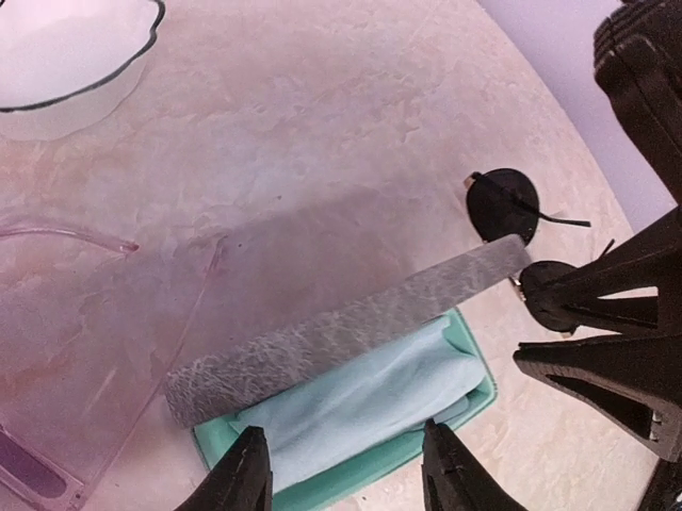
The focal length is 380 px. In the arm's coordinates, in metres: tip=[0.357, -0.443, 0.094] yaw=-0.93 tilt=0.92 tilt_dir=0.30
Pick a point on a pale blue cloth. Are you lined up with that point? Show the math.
Pale blue cloth: at (412, 380)
Where the gripper would land if it went straight down: (287, 427)
Gap right in the image ≈ 0.066 m
Gap up in the image ≈ 0.021 m
Image right, in the arm's axes = (cos(yaw), sin(yaw)) = (cos(-0.93), sin(-0.93)) = (0.598, -0.802)
Image up, in the arm's axes = (-sin(yaw), cos(yaw)) = (0.802, 0.598)
Move = gap right × image right + gap up × image up = 0.066 × (0.598, -0.802) + 0.021 × (0.802, 0.598) = (0.056, -0.040) m
New position = tip + move = (0.357, -0.443) + (0.056, -0.040) = (0.413, -0.483) m
Distance to move = √(0.056² + (-0.040)²) = 0.069 m
Lined up (within 0.02 m)? 0.069 ≥ 0.02, so no
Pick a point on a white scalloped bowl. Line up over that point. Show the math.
White scalloped bowl: at (75, 55)
Where the gripper would land if it went straight down: (287, 427)
Gap right in the image ≈ -0.158 m
Gap up in the image ≈ 0.208 m
Image right, in the arm's axes = (cos(yaw), sin(yaw)) = (cos(-0.93), sin(-0.93)) = (0.598, -0.802)
Image up, in the arm's axes = (-sin(yaw), cos(yaw)) = (0.802, 0.598)
Move = gap right × image right + gap up × image up = -0.158 × (0.598, -0.802) + 0.208 × (0.802, 0.598) = (0.072, 0.251) m
New position = tip + move = (0.357, -0.443) + (0.072, 0.251) = (0.429, -0.192) m
Distance to move = √(0.072² + 0.251²) = 0.261 m
Lined up before the move (within 0.02 m)? 0.261 ≥ 0.02, so no
